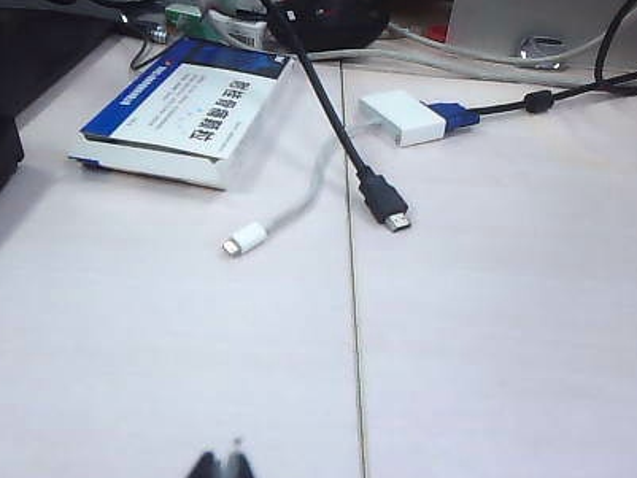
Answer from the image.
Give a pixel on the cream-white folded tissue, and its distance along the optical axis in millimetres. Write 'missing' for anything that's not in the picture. missing
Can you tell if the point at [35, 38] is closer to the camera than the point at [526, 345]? No
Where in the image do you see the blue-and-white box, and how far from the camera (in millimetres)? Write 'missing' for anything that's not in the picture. [186, 110], 466 mm
